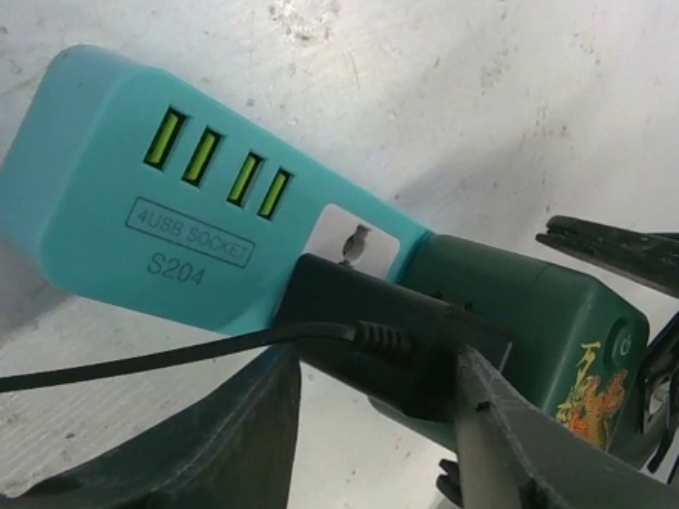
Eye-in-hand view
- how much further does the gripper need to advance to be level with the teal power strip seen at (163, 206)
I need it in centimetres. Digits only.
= 1.9
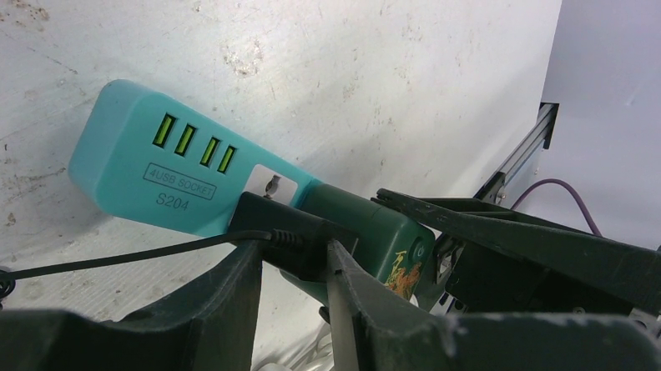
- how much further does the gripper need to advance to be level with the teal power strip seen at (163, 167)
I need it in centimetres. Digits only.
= 1.7
